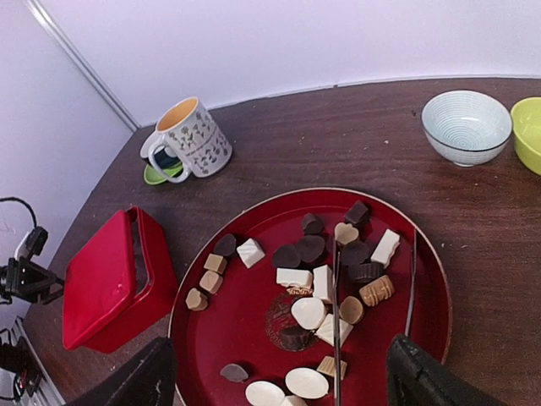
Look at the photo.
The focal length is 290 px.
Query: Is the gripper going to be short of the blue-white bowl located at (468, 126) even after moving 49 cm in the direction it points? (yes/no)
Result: no
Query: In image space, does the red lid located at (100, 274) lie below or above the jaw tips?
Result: The red lid located at (100, 274) appears above the jaw tips in the picture.
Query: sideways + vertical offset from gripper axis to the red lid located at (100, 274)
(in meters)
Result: To line the gripper up with the red lid located at (100, 274) in its own frame, it should move 0.256 m to the left and 0.153 m down.
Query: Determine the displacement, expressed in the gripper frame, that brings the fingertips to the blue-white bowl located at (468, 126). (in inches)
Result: The gripper should go 9.5 in to the right, 2.1 in up and 9.7 in forward.
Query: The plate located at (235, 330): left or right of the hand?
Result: left
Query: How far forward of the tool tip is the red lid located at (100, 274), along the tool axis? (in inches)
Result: About 8.7 in.
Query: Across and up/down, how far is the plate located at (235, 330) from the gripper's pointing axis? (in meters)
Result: The in-plane displacement from the gripper axis to the plate located at (235, 330) amounts to 0.046 m to the left and 0.163 m down.
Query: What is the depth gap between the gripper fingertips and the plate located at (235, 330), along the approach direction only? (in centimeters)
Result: 15.1 cm ahead.
